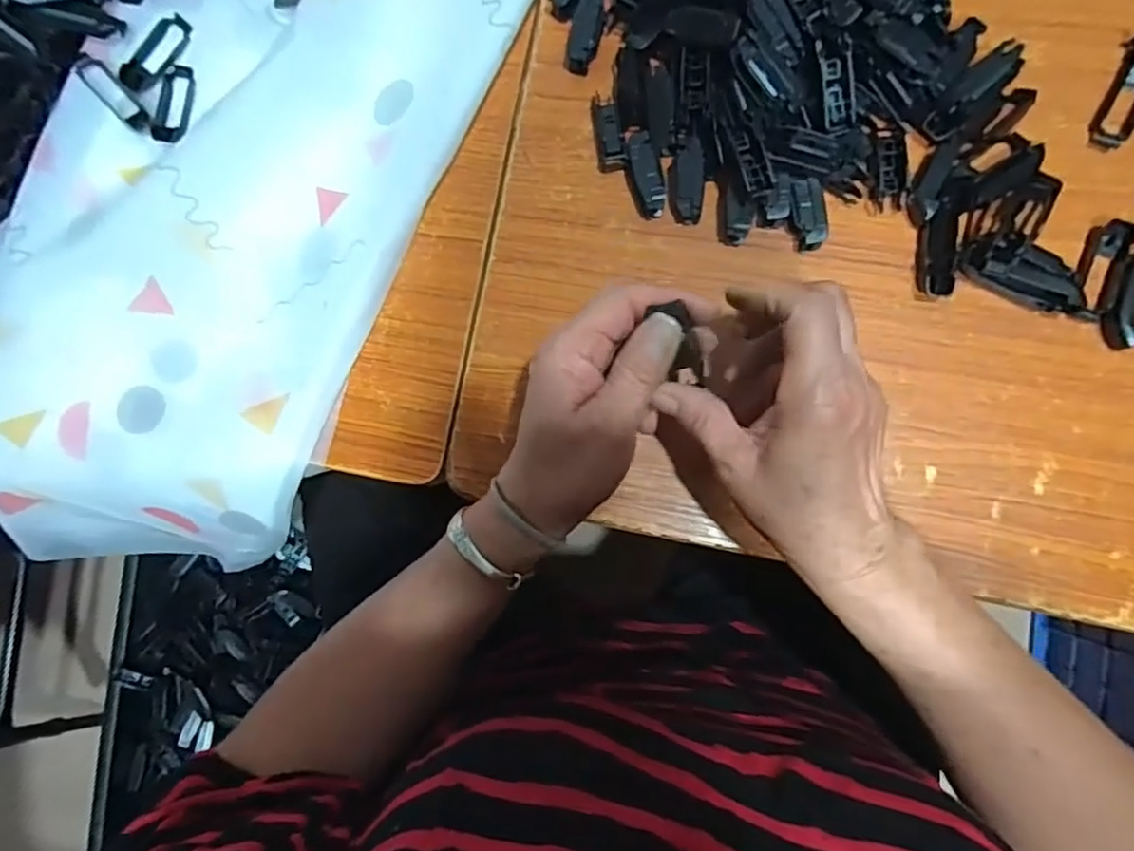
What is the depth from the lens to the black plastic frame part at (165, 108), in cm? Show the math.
Edges: (183, 65), (165, 142)
Actual size parallel to the image plane ≈ 5.3 cm
Size in the image = √((183 − 165)² + (142 − 65)²) = 79 px
Focal length ≈ 620 px
Depth = focal length × actual size ÷ size in the image = 620 × 5.3 ÷ 79 = 41.6 cm
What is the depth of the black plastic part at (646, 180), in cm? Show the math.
Edges: (635, 131), (657, 218)
Actual size parallel to the image plane ≈ 5.5 cm
Size in the image = √((657 − 635)² + (218 − 131)²) = 90 px
Depth = focal length × actual size ÷ size in the image = 620 × 5.5 ÷ 90 = 37.9 cm
